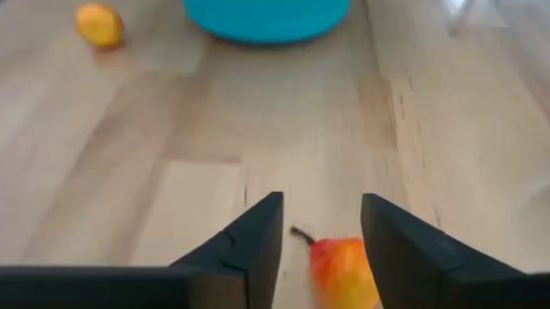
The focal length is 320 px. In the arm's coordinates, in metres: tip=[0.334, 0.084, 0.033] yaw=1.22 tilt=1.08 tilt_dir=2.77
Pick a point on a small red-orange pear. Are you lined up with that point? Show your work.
Small red-orange pear: pixel (345, 290)
Spot straight below the gripper: (320, 245)
Gap right in the image ≈ 0.009 m
Gap up in the image ≈ -0.019 m
Image right, in the arm's axes = (cos(yaw), sin(yaw)) = (cos(1.22), sin(1.22)) = (0.344, 0.939)
Image up, in the arm's axes = (-sin(yaw), cos(yaw)) = (-0.939, 0.344)
Move = gap right × image right + gap up × image up = 0.009 × (0.344, 0.939) + (-0.019) × (-0.939, 0.344) = (0.021, 0.002) m
New position = tip + move = (0.334, 0.084) + (0.021, 0.002) = (0.355, 0.086) m
Length of the move = √(0.021² + 0.002²) = 0.021 m
Lined up (within 0.02 m)? 0.021 ≥ 0.02, so no
